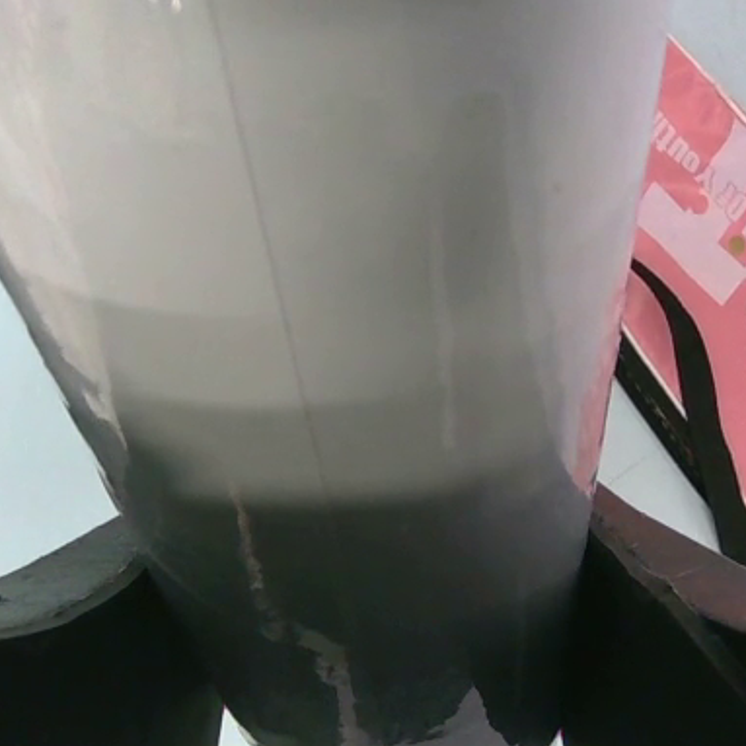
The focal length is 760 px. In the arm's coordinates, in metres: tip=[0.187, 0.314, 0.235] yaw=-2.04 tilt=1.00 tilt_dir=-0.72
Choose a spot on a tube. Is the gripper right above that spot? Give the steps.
Tube: pixel (293, 166)
Going straight down, the gripper lands at: (227, 441)
Error right in the image ≈ -0.041 m, after correcting for the viewing angle (in raw pixels, the point is right of the landing spot)
Error up in the image ≈ 0.023 m
Image right, in the arm's axes = (cos(yaw), sin(yaw)) = (cos(-2.04), sin(-2.04)) = (-0.452, -0.892)
Image up, in the arm's axes = (-sin(yaw), cos(yaw)) = (0.892, -0.452)
Move = error right × image right + error up × image up = -0.041 × (-0.452, -0.892) + 0.023 × (0.892, -0.452) = (0.039, 0.026) m
Goal = tip + move = (0.187, 0.314) + (0.039, 0.026) = (0.226, 0.340) m
Length of the move = √(0.039² + 0.026²) = 0.047 m
Lined up (within 0.02 m)? 0.047 ≥ 0.02, so no
